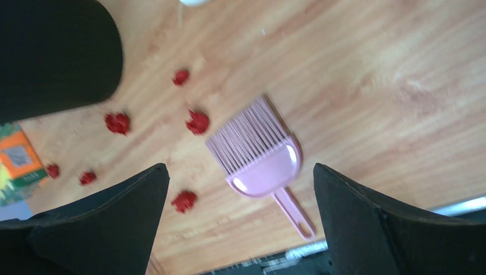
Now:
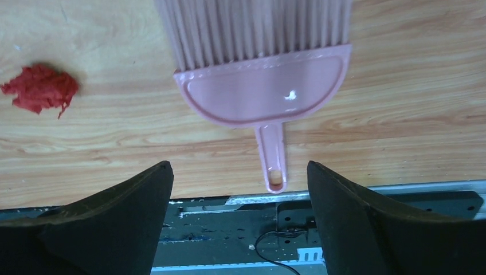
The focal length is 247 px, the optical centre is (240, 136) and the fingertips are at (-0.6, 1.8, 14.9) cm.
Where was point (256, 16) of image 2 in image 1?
[243, 140]
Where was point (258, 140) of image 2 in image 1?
[278, 202]
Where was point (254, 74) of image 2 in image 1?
[257, 167]
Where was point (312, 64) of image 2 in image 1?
[280, 152]
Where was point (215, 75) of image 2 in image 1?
[240, 172]
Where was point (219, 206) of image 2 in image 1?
[285, 261]
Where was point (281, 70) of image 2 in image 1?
[268, 160]
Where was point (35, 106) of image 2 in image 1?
[182, 209]
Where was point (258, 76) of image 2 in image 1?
[259, 167]
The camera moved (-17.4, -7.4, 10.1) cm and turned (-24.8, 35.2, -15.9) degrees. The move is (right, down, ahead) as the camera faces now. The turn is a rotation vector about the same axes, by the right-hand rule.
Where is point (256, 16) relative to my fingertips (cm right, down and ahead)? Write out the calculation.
Match in image 1: (243, 140)
Lens distortion: small
Corrected for the turn = (243, 140) rotated by (24.8, -35.2, 15.9) degrees = (77, -14)
Parallax in x = 77 - 256 = -179 px
Pixels from centre = 77 - 240 = -163 px
Depth = (focal length * move right - pixels from centre * move ahead) / parallax = (247 * (-17.4) - (-163) * 10.1) / (-179) = (-4297.8 - (-1646.3)) / (-179) = -2651.5 / (-179) = 14.8 cm
Right of the camera = (x - centre x) * depth / focal length = (256 - 240) * 14.8 / 247 = 1.0 cm
Down from the camera = (y - centre y) * depth / focal length = (16 - 136) * 14.8 / 247 = -7.2 cm
From the fingertips = (right, down, depth) - fingertips = (1.0, -7.2, 14.8) - (-0.6, 1.8, 14.9) = (1.6, -9.0, -0.1) cm
Would the fingertips close on that exact spot? no
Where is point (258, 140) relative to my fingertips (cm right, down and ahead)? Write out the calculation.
Match in image 1: (278, 202)
Lens distortion: small
Corrected for the turn = (278, 202) rotated by (24.8, -35.2, 15.9) degrees = (111, 77)
Parallax in x = 111 - 258 = -147 px
Pixels from centre = 111 - 240 = -129 px
Depth = (focal length * move right - pixels from centre * move ahead) / parallax = (247 * (-17.4) - (-129) * 10.1) / (-147) = (-4297.8 - (-1302.9)) / (-147) = -2994.9 / (-147) = 20.4 cm
Right of the camera = (x - centre x) * depth / focal length = (258 - 240) * 20.4 / 247 = 1.5 cm
Down from the camera = (y - centre y) * depth / focal length = (140 - 136) * 20.4 / 247 = 0.3 cm
From the fingertips = (right, down, depth) - fingertips = (1.5, 0.3, 20.4) - (-0.6, 1.8, 14.9) = (2.1, -1.5, 5.5) cm
Would the fingertips close on that exact spot? no
